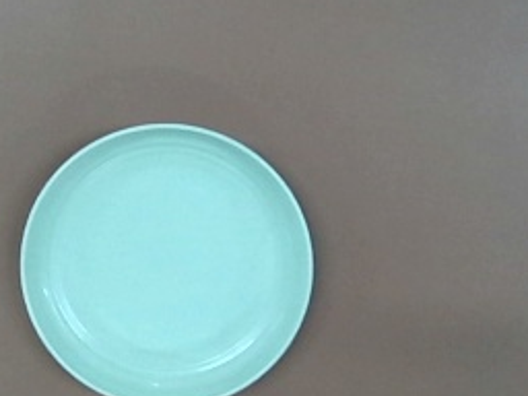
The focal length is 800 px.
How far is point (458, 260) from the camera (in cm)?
56.3
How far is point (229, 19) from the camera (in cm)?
53.5
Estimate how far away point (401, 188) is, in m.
0.56
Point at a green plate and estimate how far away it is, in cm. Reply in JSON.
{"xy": [170, 265], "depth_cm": 56.2}
